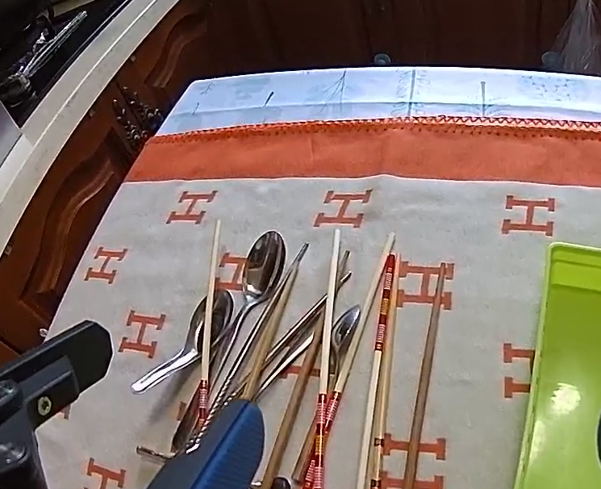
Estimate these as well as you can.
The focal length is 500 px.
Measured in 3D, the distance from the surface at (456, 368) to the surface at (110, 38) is 69.3 cm.
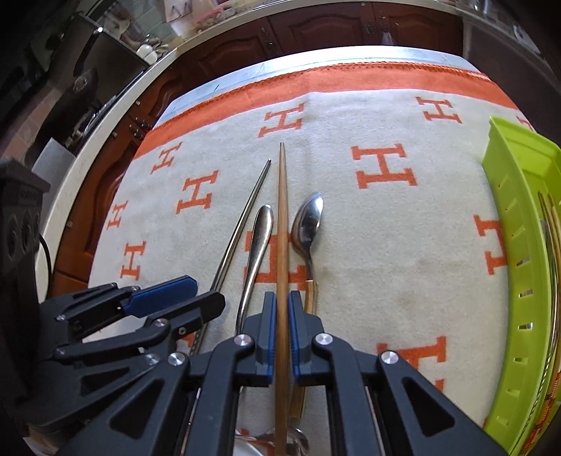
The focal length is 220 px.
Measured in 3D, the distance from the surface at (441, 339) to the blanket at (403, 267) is 5.4 cm.
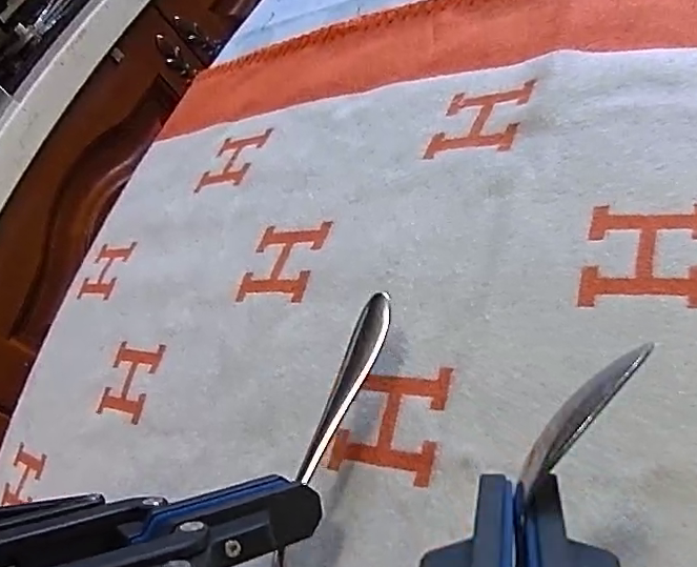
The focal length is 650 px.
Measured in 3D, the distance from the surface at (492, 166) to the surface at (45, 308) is 43.2 cm.
